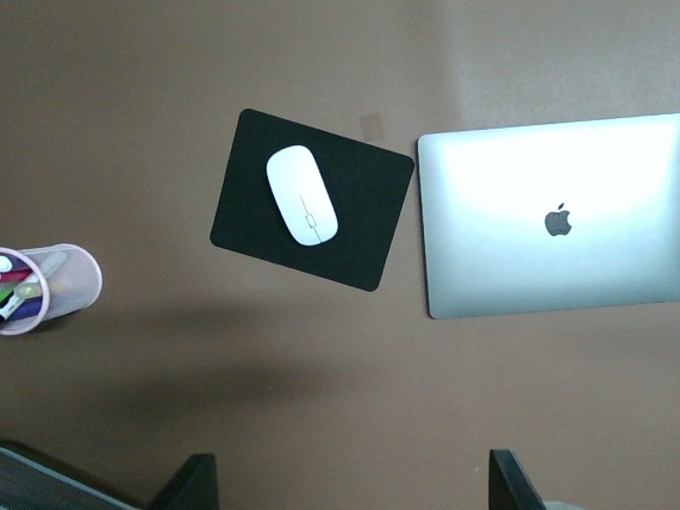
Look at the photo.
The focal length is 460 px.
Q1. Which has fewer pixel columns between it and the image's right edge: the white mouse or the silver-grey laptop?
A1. The silver-grey laptop.

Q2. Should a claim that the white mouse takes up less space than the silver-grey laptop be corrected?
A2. No.

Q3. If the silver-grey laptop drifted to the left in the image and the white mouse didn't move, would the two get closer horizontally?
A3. Yes.

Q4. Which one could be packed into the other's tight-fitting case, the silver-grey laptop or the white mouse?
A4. The white mouse.

